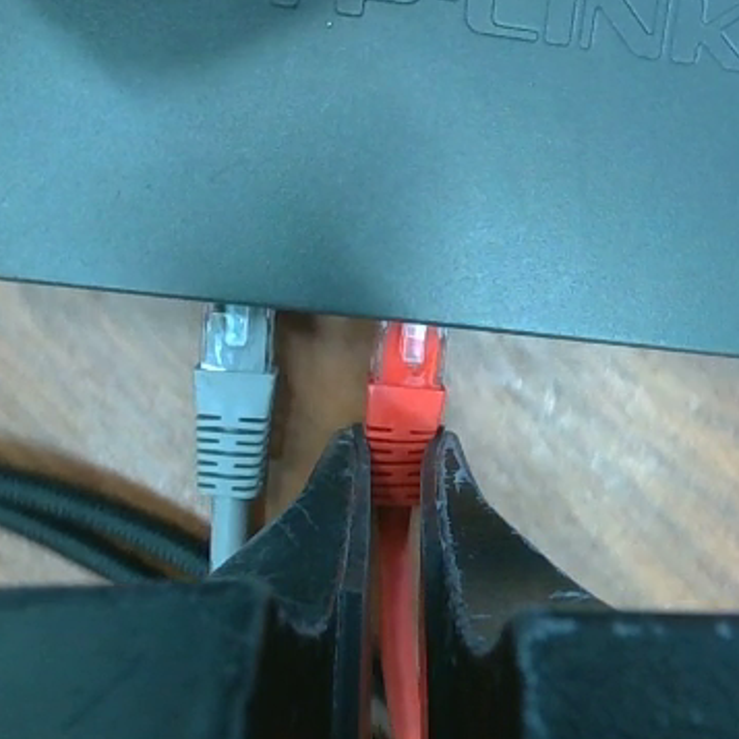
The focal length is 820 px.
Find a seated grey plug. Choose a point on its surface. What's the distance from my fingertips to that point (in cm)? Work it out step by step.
Where the fingertips would meet: at (396, 446), depth ~ 14.9 cm
Seated grey plug: at (234, 408), depth ~ 13.7 cm
Ahead = object depth - fingertip depth = 13.7 - 14.9 = -1.2 cm
Right of the fingertips ~ -2.7 cm
Down from the fingertips ~ -0.8 cm
Straight-line distance = sqrt(ahead**2 + right**2 + down**2) = sqrt((-1.2)**2 + (-2.7)**2 + (-0.8)**2) = 3.1 cm
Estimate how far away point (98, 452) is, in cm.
14.8
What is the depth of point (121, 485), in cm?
15.0
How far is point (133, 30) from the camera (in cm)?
11.8
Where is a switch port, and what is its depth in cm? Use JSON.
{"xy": [410, 313], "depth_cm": 12.6}
